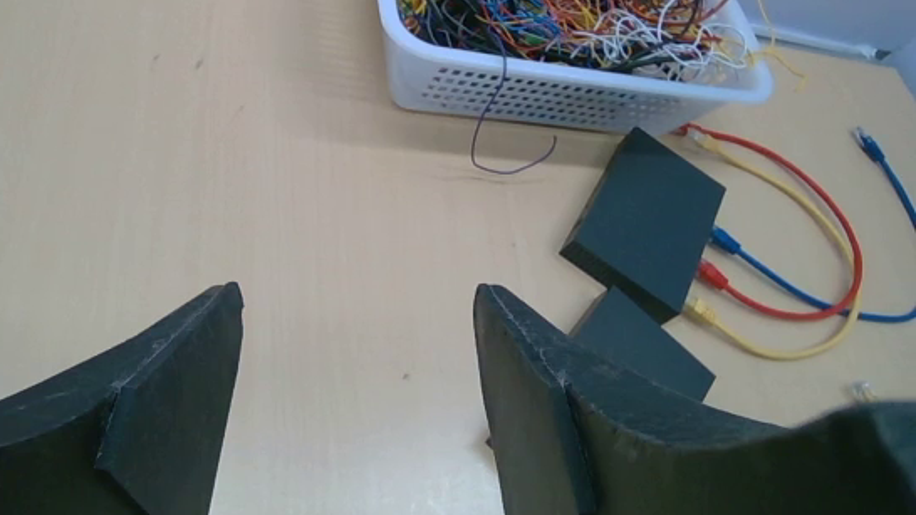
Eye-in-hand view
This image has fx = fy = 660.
Please report the left/right offset of the black switch box at (x=638, y=239) from the gripper. Round it.
=> 21 centimeters right
How far in front of the tool tip does the black switch box at (x=638, y=239) sit along the gripper's axis, ignoring sideways offset? Round it.
=> 24 centimeters
